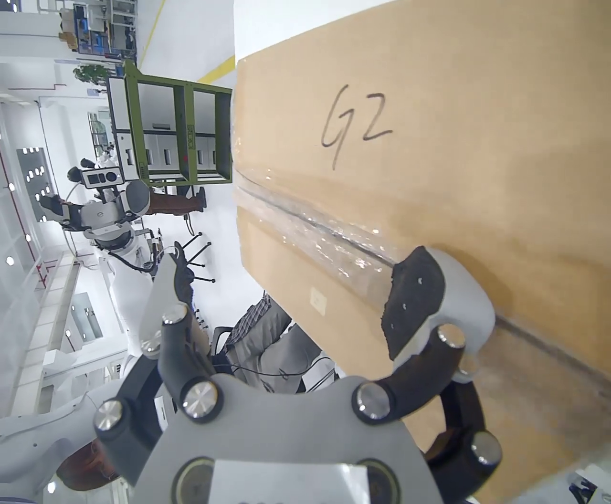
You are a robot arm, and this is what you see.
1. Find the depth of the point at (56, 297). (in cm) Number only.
452.7
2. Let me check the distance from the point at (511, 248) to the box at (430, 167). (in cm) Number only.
4.6
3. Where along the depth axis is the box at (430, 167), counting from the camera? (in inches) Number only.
3.9
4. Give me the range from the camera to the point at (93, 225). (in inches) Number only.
14.5
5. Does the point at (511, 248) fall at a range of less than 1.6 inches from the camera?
No.
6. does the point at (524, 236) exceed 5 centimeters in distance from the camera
Yes.
